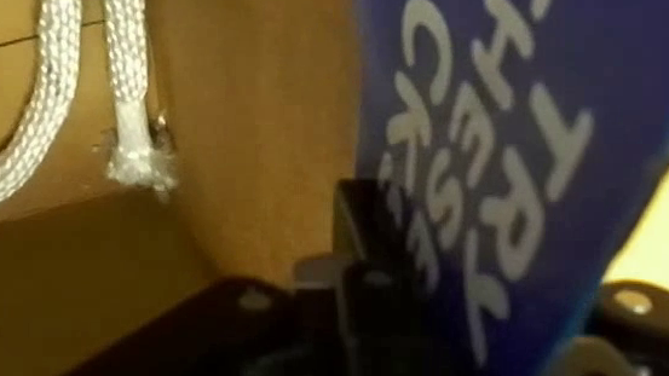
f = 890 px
Input: Taking 74 centimeters as the threshold, is the surface at (143, 157) beyond it from the camera? Write 1 for yes and 0 for no.
Output: 0
Input: How far is the surface at (382, 250) from me, looking through this camera?
Output: roughly 14.3 centimeters
Input: Is it more than 20 centimeters from the camera to the surface at (345, 262)? Write 1 for yes and 0 for no.
Output: 0
Input: Compared with the surface at (115, 122), is the surface at (134, 369) farther from the camera? Write 1 for yes and 0 for no.
Output: 0
Input: Compute the depth of the surface at (143, 353) in camera coordinates.
Output: roughly 10.8 centimeters
Input: What is the Euclidean distance between the surface at (605, 370) and the surface at (143, 157)?
Output: roughly 23.5 centimeters
